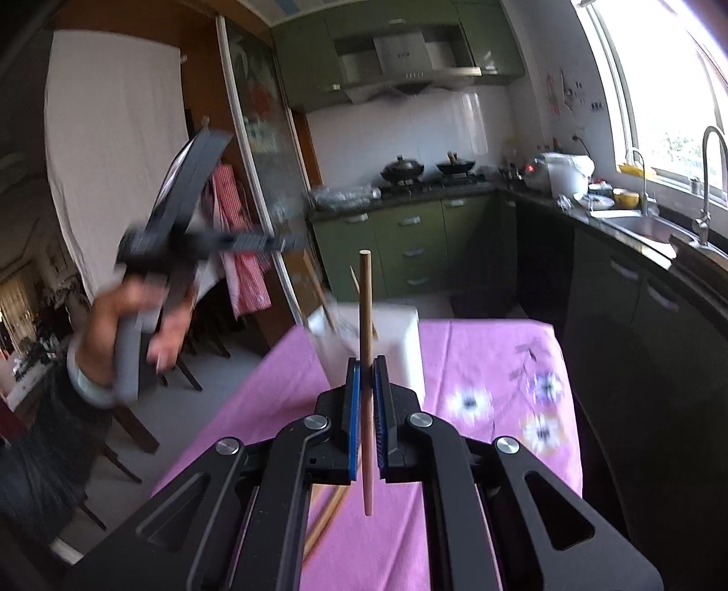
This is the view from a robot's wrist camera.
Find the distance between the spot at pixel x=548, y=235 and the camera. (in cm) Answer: 103 cm
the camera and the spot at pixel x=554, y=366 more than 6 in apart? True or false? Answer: true
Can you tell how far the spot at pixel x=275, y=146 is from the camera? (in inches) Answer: 58 in
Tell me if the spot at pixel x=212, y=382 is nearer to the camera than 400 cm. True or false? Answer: true
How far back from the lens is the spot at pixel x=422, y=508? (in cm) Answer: 25 cm
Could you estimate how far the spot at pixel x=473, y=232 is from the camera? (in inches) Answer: 68 in
